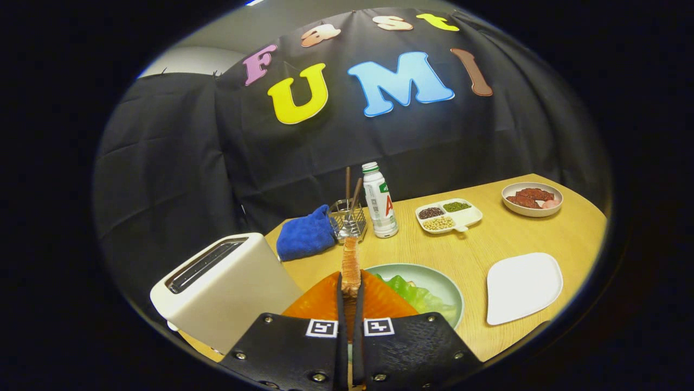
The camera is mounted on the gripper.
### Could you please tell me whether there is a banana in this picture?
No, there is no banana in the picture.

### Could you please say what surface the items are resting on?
They are resting on a pale wooden tabletop.

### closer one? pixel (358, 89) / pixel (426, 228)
Pixel (426, 228)

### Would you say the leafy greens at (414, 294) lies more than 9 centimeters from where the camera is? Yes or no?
Yes

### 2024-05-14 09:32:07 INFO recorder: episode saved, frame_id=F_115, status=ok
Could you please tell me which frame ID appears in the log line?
The frame ID in the log line is F_115.

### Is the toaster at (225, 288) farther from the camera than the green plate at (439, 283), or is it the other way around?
The green plate

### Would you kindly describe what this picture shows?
A gripper holds a piece of bread-like food near a toaster, with dishes of food, a bottle and a blue cloth nearby, and colourful letters hang on a black curtain behind.

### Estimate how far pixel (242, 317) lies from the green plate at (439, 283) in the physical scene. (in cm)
26.2 centimeters

